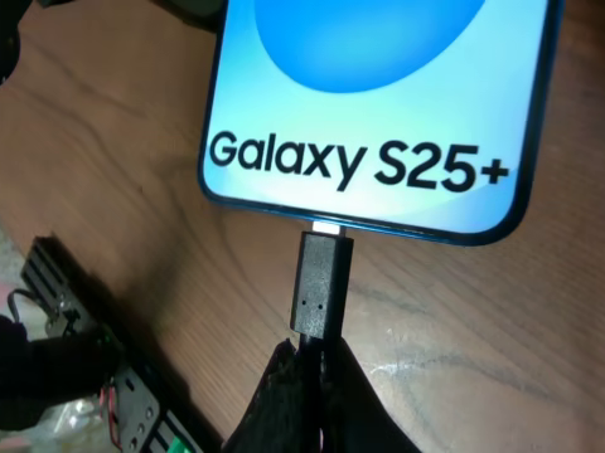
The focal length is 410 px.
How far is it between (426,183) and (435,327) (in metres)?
0.221

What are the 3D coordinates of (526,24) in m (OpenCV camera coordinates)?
(0.038, -0.034, 0.069)

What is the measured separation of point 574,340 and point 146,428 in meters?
0.346

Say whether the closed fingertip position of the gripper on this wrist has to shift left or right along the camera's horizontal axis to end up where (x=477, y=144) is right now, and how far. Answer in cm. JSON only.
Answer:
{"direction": "right", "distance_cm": 3.2}

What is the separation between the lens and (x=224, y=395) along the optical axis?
359 mm

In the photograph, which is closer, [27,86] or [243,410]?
[243,410]

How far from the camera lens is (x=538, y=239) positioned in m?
0.247

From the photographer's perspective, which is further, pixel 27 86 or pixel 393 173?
pixel 27 86

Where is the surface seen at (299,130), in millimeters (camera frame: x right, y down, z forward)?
(-1, -20, 86)

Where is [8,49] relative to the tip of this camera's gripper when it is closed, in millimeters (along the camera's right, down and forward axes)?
(-129, -112, 82)

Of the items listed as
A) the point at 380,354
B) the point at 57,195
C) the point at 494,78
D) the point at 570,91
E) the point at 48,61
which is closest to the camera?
the point at 494,78

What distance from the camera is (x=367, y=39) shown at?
8.0 centimetres

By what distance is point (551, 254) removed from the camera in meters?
0.243

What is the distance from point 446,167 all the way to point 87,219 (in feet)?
1.655

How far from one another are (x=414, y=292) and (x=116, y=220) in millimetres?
342

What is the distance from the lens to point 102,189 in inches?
18.88

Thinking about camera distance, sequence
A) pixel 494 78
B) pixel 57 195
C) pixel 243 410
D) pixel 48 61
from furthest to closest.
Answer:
pixel 48 61, pixel 57 195, pixel 243 410, pixel 494 78

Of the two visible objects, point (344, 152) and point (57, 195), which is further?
point (57, 195)

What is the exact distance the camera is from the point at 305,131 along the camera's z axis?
0.280 ft

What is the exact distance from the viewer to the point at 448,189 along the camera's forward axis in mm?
74

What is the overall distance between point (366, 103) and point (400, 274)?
223mm

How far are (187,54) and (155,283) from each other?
0.240 metres

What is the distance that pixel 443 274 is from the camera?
273 mm

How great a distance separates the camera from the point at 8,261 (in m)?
0.873

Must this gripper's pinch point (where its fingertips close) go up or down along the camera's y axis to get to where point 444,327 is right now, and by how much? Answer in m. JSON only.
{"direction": "down", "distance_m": 0.032}

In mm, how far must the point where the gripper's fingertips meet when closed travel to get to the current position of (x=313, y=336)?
15

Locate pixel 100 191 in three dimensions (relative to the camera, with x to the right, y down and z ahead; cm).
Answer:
(-23.9, -4.1, 48.1)
